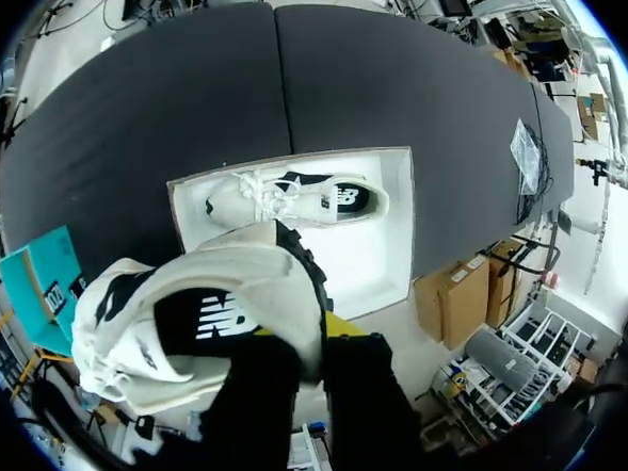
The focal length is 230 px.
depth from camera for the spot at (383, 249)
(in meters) 0.479 meters
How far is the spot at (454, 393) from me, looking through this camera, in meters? 1.901 meters
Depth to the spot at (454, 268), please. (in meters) 1.386 meters
